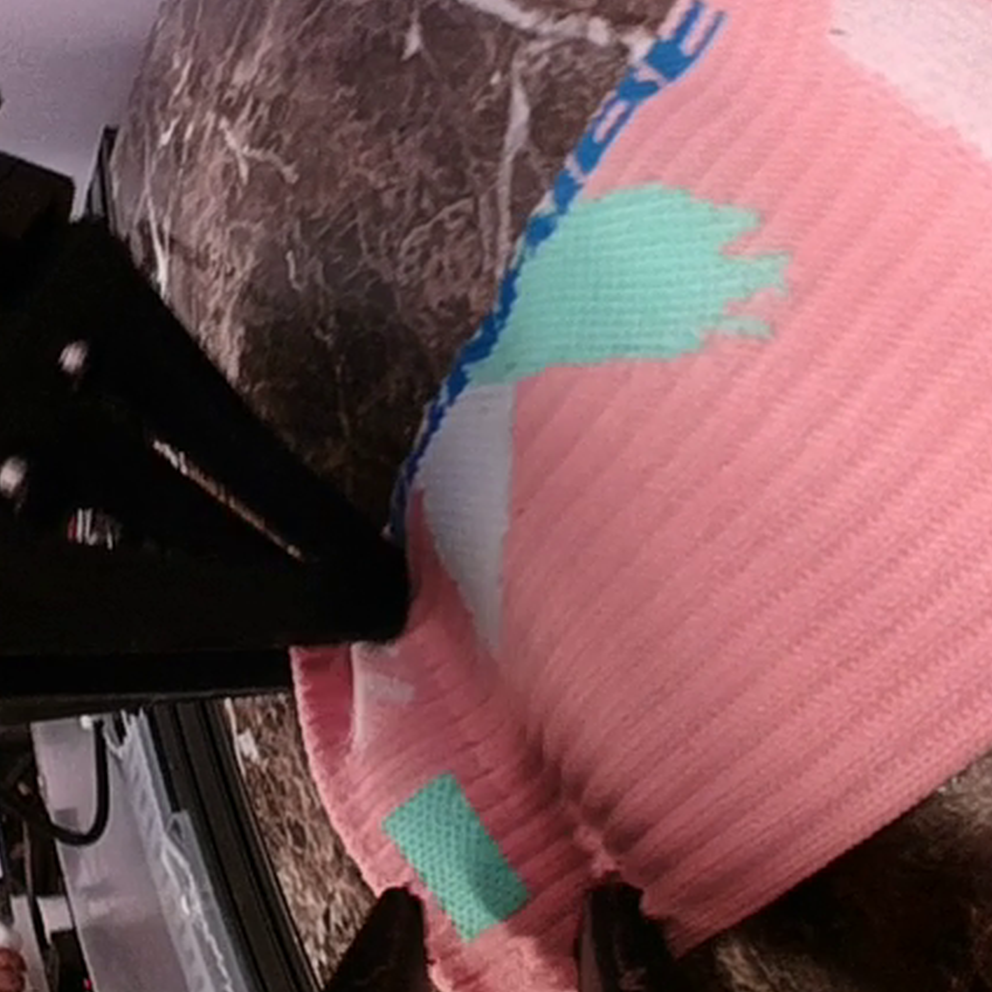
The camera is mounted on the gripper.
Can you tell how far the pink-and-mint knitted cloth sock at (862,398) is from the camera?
6.6 centimetres.
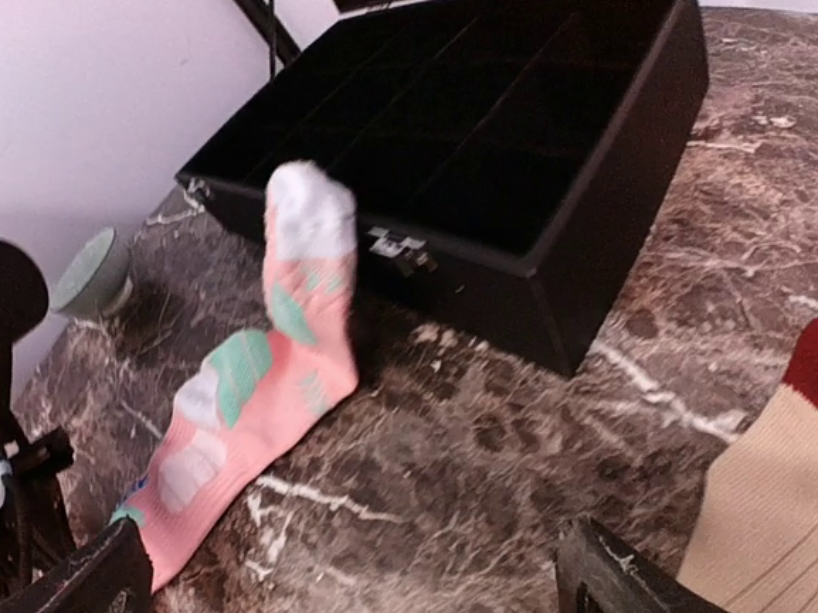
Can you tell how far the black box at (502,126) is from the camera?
23.6 centimetres.
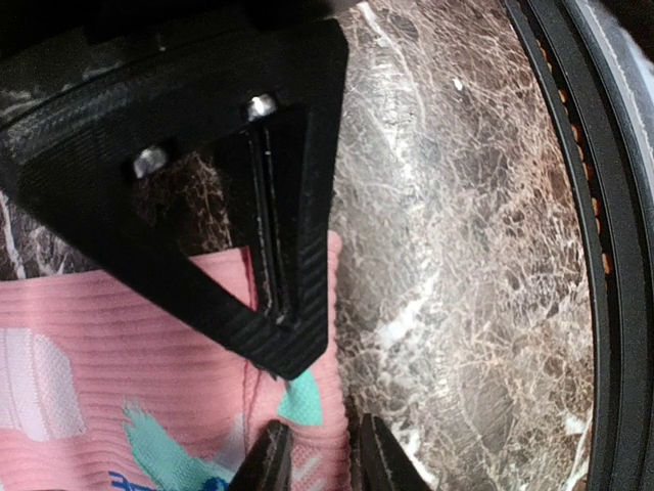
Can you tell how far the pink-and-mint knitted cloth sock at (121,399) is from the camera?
9.3 centimetres.
